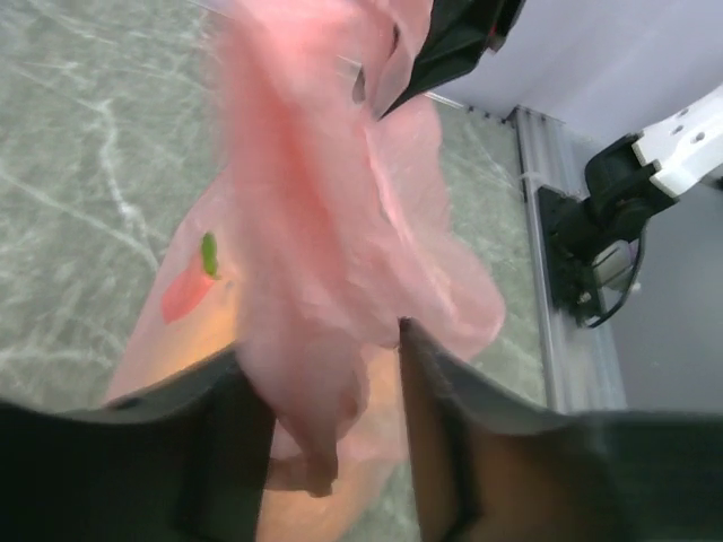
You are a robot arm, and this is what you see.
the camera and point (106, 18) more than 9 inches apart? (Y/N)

Y

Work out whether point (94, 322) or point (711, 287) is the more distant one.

Probably point (711, 287).

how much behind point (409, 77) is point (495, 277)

By about 10.5 inches.

